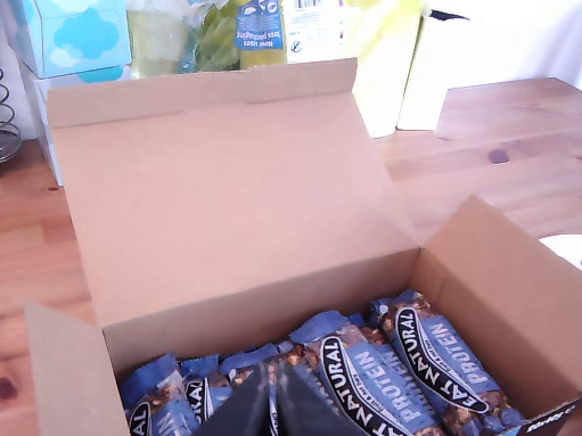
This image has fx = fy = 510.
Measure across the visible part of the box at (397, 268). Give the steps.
True span ~ 29.2 cm
Endpoints: (85, 267), (577, 270)
Span in pixels = sqrt((577 - 85)**2 + (270 - 267)**2) = 492 px
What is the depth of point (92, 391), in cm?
25.6
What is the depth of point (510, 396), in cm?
33.1
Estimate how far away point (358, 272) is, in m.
0.367
